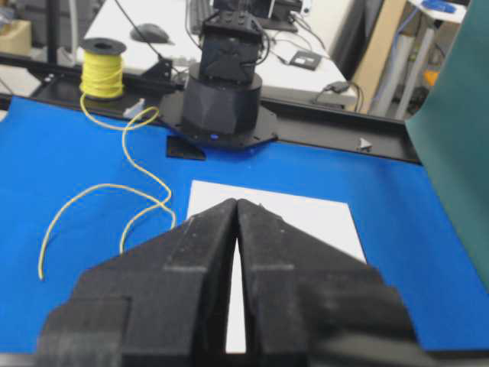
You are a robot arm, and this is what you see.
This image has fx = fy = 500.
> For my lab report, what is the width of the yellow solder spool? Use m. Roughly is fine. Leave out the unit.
0.06
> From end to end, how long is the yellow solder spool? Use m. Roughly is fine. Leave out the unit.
0.09
